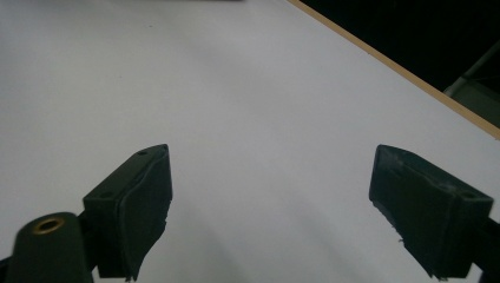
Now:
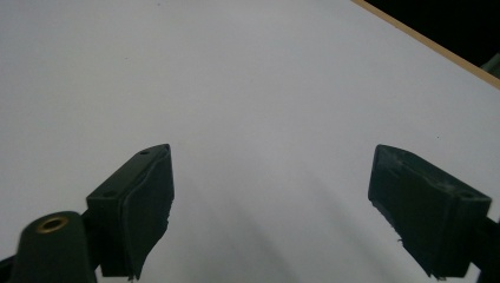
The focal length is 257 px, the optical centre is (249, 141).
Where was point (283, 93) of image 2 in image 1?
[269, 110]
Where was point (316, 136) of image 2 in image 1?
[299, 150]
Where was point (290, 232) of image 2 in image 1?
[277, 238]
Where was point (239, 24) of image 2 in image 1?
[228, 44]
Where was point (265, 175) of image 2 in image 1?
[254, 185]
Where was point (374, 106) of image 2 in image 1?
[351, 124]
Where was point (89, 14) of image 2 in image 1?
[83, 29]
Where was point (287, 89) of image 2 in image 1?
[272, 106]
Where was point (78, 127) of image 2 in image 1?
[74, 137]
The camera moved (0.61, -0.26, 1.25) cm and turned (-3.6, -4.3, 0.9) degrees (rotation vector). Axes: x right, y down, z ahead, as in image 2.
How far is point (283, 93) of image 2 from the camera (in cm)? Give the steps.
Same point in image 1: (269, 110)
Lens distortion: small
With the camera's turn undone = (269, 110) rotated by (3.6, 4.3, -0.9) degrees = (288, 93)
Disparity in x = 288 − 283 = 5 px, too small to triangulate
Depth ≈ 21.4 cm
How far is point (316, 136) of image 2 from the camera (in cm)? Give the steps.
Same point in image 1: (299, 150)
Lens distortion: small
With the camera's turn undone = (299, 150) rotated by (3.6, 4.3, -0.9) degrees = (319, 133)
Disparity in x = 319 − 316 = 3 px, too small to triangulate
Depth ≈ 18.9 cm
